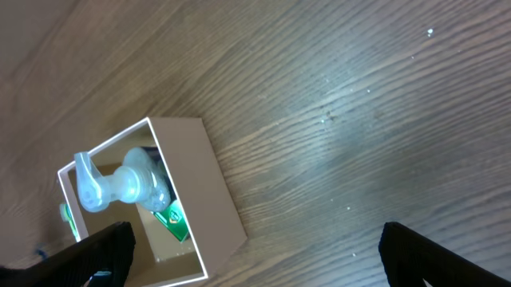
Distance the end effector must still advance to draw level with the green soap bar at (x=171, y=218)? Give it in mm. Tell me briefly. 224 mm forward.
Would lining up on the green soap bar at (x=171, y=218) mean heading right? Write 1 for yes and 0 for no. 0
